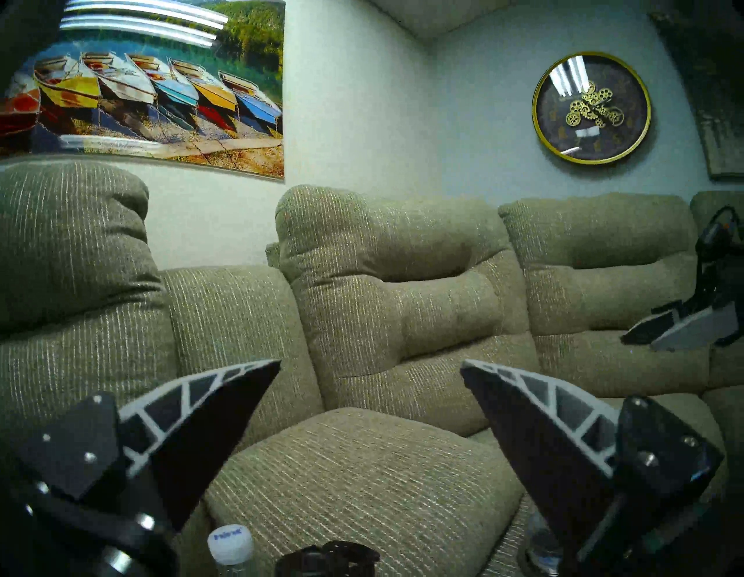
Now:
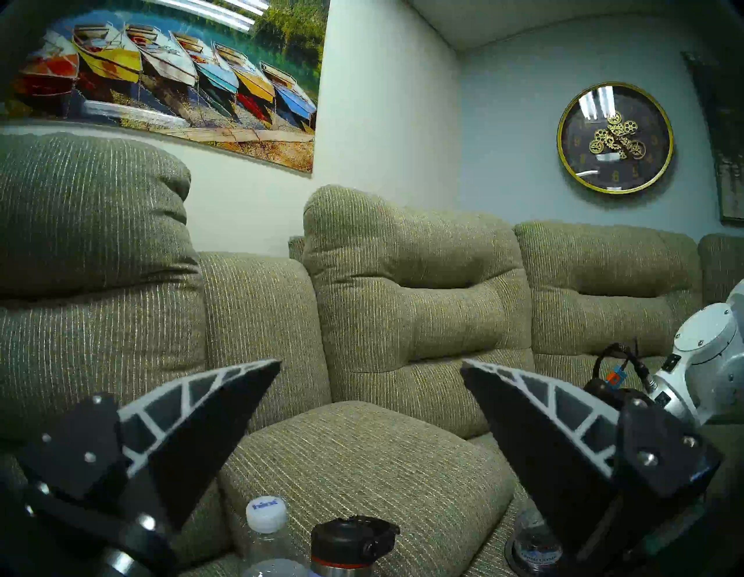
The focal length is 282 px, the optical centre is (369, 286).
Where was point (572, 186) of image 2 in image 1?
[553, 162]
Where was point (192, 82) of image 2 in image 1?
[151, 100]
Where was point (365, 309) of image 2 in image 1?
[348, 309]
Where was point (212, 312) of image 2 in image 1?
[183, 330]
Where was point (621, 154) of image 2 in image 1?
[599, 123]
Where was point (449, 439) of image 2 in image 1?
[447, 439]
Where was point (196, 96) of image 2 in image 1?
[156, 114]
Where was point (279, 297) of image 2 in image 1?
[255, 307]
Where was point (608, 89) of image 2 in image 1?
[578, 59]
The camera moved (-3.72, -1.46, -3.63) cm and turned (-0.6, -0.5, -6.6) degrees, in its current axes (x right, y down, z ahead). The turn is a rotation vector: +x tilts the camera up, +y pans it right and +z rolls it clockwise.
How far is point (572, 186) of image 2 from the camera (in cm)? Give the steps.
In image 1: (553, 162)
Lens distortion: too large to triangulate
Depth by eye ≈ 129.6 cm
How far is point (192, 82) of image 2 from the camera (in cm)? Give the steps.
In image 1: (151, 100)
Lens distortion: too large to triangulate
Depth by eye ≈ 69.4 cm
